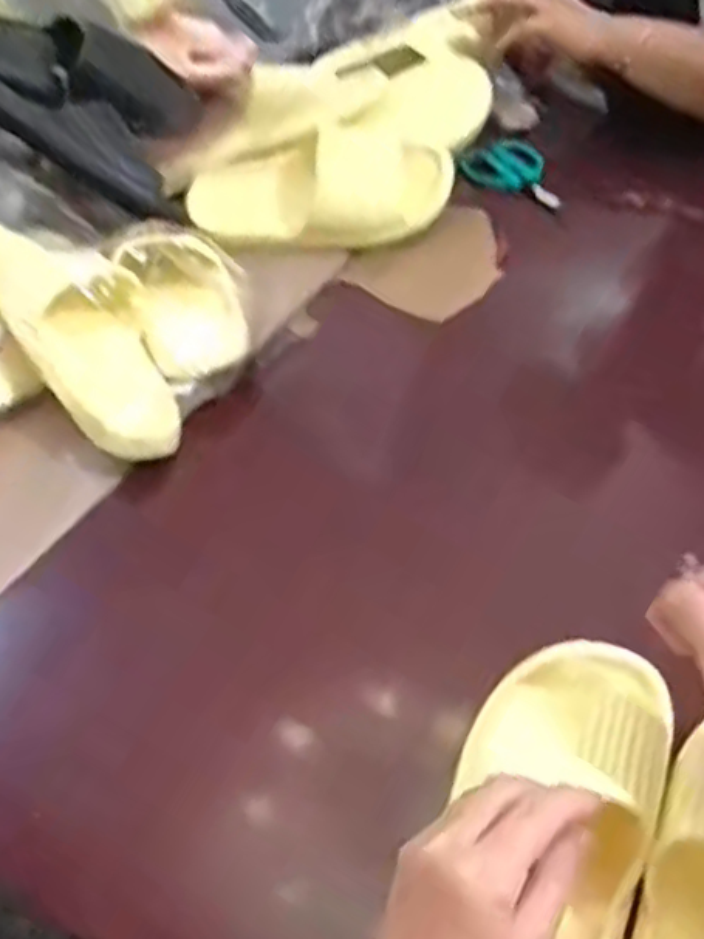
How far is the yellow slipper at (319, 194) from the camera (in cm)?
87.7
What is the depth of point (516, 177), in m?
0.929
